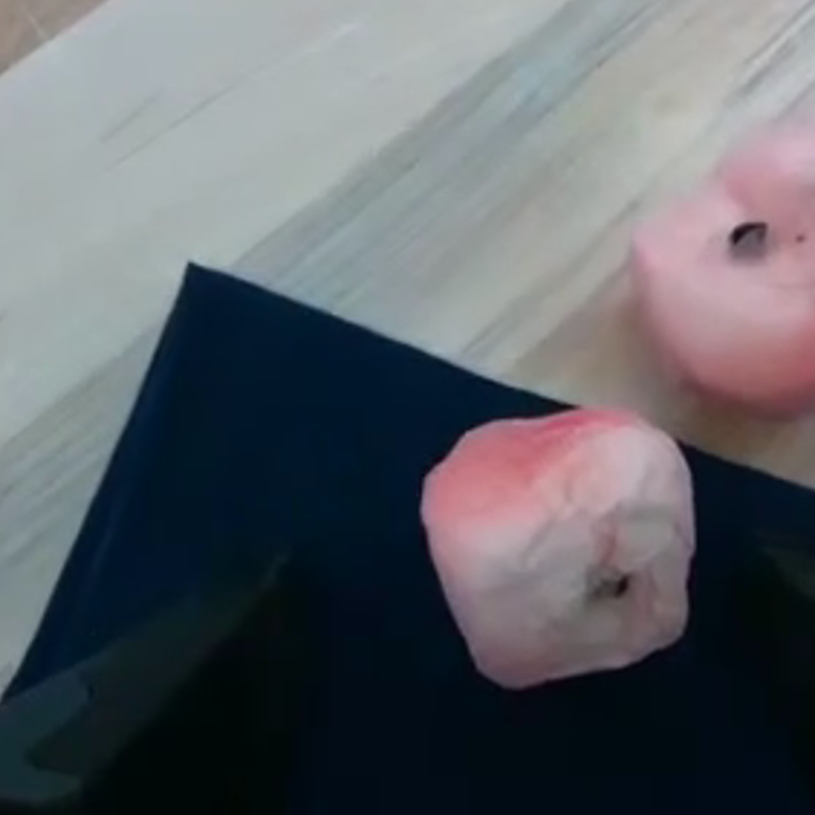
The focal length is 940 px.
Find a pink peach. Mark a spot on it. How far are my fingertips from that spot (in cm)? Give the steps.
Where the fingertips would meet: pixel (514, 589), depth ≈ 11.0 cm
Pink peach: pixel (562, 547), depth ≈ 8.8 cm
Forward = object depth - fingertip depth = 8.8 - 11.0 = -2.2 cm
Right of the fingertips ≈ 0.2 cm
Down from the fingertips ≈ -0.8 cm
Straight-line distance = √(forward² + right² + down²) = √((-2.2)² + 0.2² + (-0.8)²) = 2.3 cm
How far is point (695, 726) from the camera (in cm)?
10.8
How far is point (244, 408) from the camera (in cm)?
11.5
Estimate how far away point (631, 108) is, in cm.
12.8
